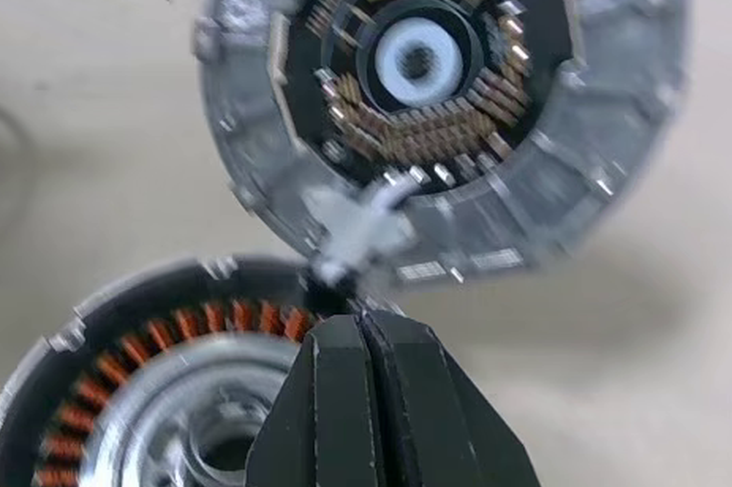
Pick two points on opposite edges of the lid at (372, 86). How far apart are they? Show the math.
Real span: about 9.0 cm
Edges: (203, 86), (682, 86)
Span in the image = 682 - 203 = 479 px
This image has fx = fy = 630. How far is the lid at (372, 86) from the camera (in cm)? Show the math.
Depth = focal length * real span / span in the image = 630 * 9.0 / 479 = 11.8 cm
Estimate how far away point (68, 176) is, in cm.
18.5
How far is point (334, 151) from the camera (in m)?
0.131
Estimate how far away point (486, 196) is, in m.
0.121
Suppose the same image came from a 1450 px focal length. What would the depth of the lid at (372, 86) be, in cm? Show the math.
Depth = focal length * real span / span in the image = 1450 * 9.0 / 479 = 27.2 cm
